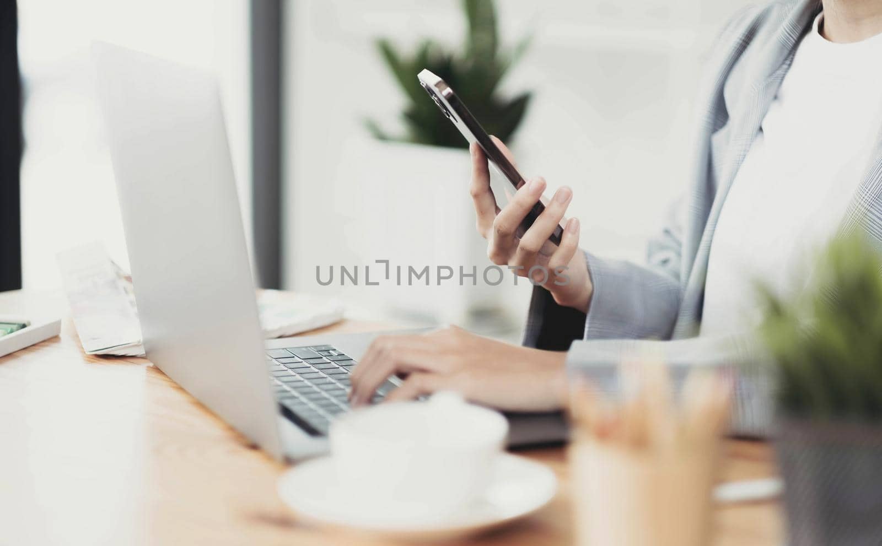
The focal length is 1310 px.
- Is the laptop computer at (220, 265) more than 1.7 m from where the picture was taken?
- no
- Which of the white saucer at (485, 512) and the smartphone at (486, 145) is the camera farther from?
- The smartphone is further.
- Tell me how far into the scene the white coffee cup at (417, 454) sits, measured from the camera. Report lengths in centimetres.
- Depth: 64.2 cm.
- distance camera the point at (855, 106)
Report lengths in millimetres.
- The camera is 1083 mm from the point at (855, 106).
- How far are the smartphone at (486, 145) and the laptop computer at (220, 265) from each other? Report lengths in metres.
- roughly 0.245 m
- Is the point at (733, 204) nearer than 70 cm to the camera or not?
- no
